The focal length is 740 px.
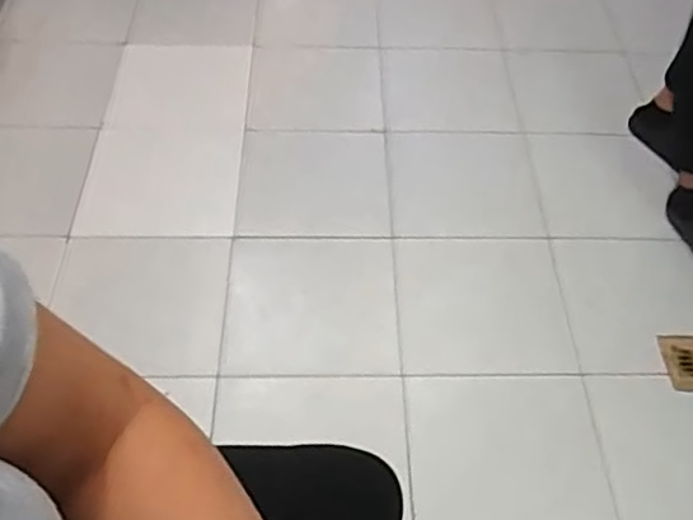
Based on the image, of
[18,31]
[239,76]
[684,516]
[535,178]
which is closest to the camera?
[684,516]

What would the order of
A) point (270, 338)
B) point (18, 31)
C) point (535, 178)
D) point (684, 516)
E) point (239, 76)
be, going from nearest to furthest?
point (684, 516) → point (270, 338) → point (535, 178) → point (239, 76) → point (18, 31)

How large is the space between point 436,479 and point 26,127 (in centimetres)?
124.3

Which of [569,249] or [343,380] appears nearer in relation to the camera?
[343,380]

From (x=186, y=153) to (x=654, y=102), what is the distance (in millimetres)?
1046

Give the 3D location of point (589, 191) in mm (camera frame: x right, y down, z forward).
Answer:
(518, -146, 1560)

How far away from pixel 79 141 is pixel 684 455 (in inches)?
53.74

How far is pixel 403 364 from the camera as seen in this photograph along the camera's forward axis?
1.238 meters

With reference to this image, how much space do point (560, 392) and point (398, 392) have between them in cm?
26.7

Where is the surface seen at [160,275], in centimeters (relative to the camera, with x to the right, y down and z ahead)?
(-34.4, 2.9, 138.5)

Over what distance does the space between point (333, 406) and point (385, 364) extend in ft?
0.395

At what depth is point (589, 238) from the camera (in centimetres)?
145.3

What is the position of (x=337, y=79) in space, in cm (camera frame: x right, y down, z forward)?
(-2.1, -44.2, 181.9)

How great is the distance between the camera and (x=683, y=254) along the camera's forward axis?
4.705ft

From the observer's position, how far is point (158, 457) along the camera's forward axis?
0.345 m

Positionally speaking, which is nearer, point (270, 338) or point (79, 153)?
point (270, 338)

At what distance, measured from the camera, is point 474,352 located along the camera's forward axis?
49.79 inches

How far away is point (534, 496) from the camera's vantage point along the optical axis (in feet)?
3.538

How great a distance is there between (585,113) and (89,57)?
4.023ft

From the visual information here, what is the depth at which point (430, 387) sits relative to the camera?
1210 millimetres

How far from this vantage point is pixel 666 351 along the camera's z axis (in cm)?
127.6

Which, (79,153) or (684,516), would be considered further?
(79,153)

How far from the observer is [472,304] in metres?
1.332
